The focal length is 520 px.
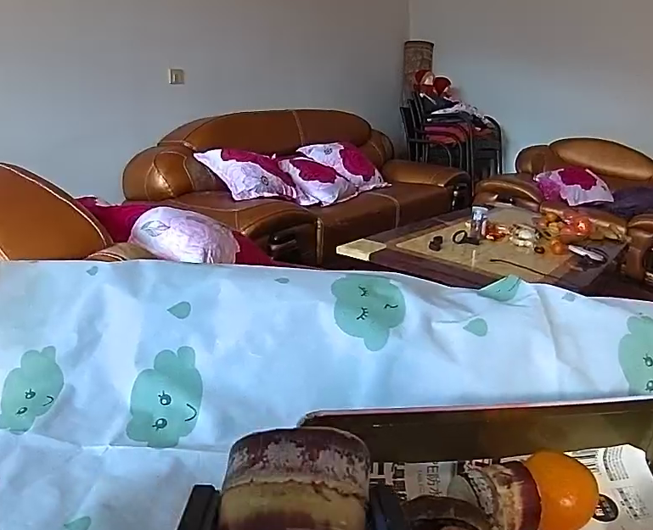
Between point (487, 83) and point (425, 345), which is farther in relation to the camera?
point (487, 83)

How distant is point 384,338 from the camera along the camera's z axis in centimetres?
28.1

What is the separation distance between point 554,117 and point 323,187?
239.6 cm

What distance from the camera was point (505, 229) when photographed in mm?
2015

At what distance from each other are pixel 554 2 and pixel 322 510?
4664 mm

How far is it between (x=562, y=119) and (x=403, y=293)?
422.2 centimetres

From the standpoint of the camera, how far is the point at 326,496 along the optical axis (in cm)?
9.6

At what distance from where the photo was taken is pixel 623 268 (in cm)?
286.7

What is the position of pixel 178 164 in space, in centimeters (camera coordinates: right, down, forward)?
(-71.3, -51.2, 248.0)

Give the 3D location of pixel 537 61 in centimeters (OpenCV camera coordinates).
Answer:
(174.8, -176.0, 388.0)

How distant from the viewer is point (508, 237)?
1961 mm

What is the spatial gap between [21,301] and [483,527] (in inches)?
12.44

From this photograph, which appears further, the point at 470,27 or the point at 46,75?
the point at 470,27

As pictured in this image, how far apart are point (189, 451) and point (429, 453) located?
0.393 ft

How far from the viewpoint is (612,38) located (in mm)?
3483

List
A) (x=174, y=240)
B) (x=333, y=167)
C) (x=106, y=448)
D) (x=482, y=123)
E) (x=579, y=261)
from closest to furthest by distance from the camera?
(x=106, y=448), (x=174, y=240), (x=579, y=261), (x=333, y=167), (x=482, y=123)

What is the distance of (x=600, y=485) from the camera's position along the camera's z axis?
0.222m

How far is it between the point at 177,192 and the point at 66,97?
30.26 inches

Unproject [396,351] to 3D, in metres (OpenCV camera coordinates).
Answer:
(0.038, 0.046, 0.277)

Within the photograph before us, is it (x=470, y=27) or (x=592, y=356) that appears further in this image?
(x=470, y=27)

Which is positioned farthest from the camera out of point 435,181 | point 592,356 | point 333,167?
point 435,181

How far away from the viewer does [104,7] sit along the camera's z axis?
2.298 m

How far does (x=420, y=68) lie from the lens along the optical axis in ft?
14.556
